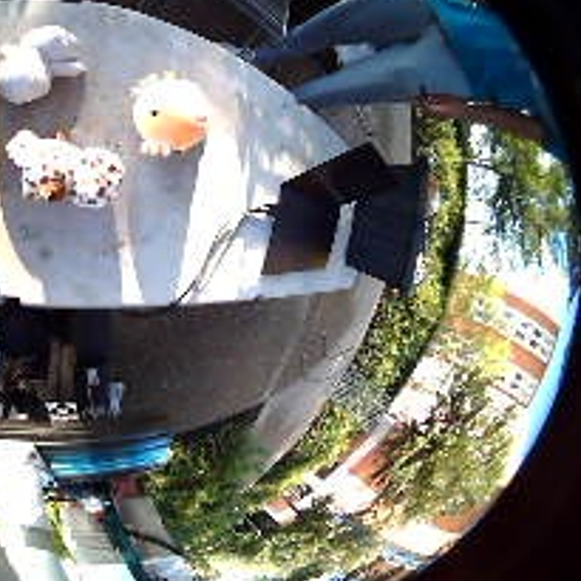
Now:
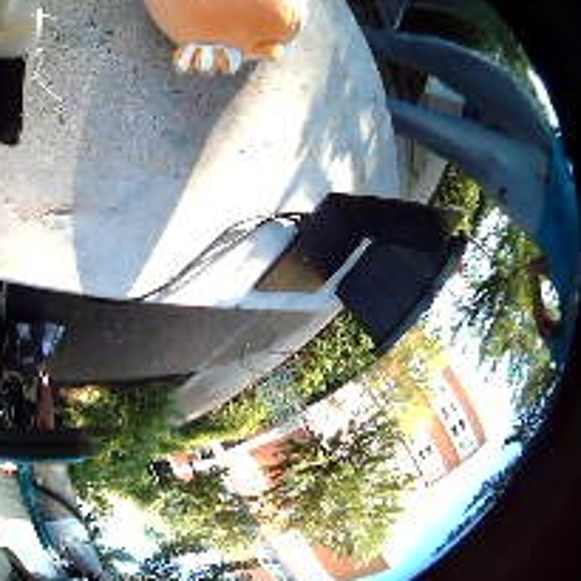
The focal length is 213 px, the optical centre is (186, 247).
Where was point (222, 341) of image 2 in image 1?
[277, 361]
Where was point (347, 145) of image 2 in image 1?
[279, 147]
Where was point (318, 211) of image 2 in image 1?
[281, 199]
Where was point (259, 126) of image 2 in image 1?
[210, 164]
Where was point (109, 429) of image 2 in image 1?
[192, 481]
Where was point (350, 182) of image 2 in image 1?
[295, 169]
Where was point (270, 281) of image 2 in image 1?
[274, 264]
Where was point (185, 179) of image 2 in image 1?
[181, 208]
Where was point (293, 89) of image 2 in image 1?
[221, 134]
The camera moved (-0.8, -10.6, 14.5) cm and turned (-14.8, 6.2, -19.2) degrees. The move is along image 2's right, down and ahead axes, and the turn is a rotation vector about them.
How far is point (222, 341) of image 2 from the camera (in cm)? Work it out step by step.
Same point in image 1: (277, 361)
Lens distortion: too large to triangulate
Depth by eye ≈ 185.6 cm
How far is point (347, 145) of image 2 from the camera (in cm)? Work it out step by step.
Same point in image 1: (279, 147)
Lens distortion: too large to triangulate
Depth by eye ≈ 29.6 cm
